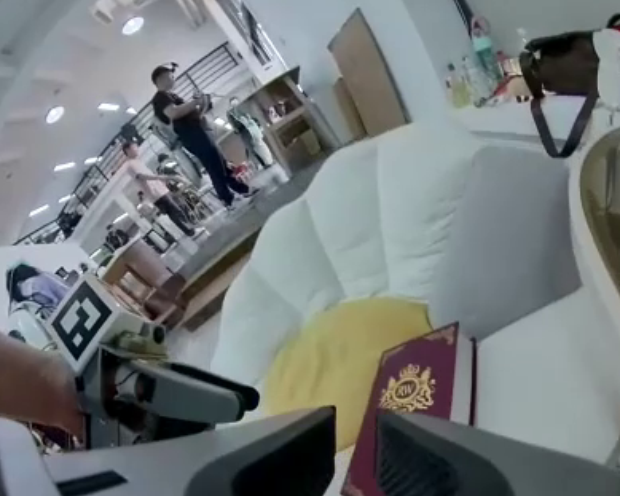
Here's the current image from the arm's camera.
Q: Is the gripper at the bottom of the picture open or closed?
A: The gripper is open, with a gap between its jaws.
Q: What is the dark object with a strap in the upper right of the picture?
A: A dark bag.
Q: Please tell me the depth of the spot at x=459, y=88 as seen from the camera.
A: approx. 780 mm
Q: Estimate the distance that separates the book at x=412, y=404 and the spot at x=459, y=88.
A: approx. 1099 mm
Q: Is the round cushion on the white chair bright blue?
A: No, it's yellow.
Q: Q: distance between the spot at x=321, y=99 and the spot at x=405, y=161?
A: approx. 1868 mm
